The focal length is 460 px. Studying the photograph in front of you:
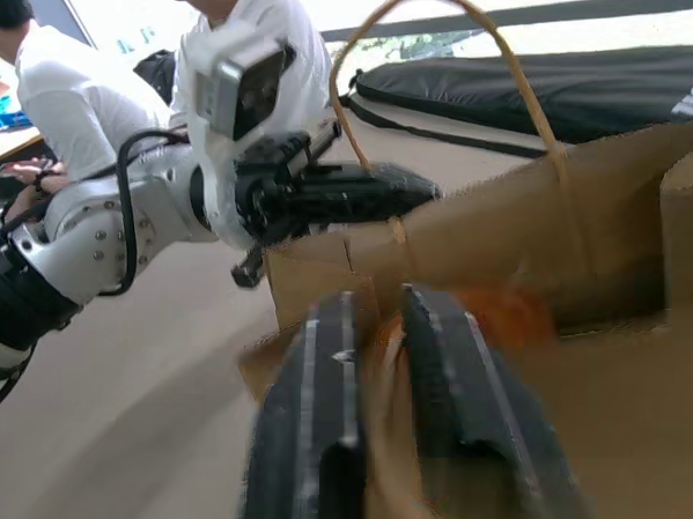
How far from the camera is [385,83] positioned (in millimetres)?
701

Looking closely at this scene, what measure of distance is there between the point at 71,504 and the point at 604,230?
0.340 meters

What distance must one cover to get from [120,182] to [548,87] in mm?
443

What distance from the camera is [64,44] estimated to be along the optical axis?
927 mm

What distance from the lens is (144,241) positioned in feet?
0.884

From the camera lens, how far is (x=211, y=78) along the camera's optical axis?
8.03 inches

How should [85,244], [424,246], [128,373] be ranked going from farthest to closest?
[128,373] > [85,244] > [424,246]

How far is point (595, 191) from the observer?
7.32 inches

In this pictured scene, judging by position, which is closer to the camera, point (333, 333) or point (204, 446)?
point (333, 333)

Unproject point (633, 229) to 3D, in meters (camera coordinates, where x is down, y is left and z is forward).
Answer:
(-0.012, -0.118, 0.190)

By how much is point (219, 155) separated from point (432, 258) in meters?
0.123

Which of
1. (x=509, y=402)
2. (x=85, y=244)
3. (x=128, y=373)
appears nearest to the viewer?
(x=509, y=402)

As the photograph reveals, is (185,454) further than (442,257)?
Yes

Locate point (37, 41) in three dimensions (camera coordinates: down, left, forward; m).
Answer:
(-0.455, 0.642, 0.914)

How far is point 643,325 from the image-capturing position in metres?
0.188

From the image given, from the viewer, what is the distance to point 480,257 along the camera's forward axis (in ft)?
0.610

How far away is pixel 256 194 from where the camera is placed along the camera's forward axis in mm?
232

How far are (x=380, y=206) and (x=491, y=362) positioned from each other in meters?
0.159

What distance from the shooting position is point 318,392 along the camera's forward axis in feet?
0.215

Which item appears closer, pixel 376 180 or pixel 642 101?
pixel 376 180

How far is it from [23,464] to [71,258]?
18.4 centimetres

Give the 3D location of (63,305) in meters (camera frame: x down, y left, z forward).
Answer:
(0.026, 0.161, 0.253)
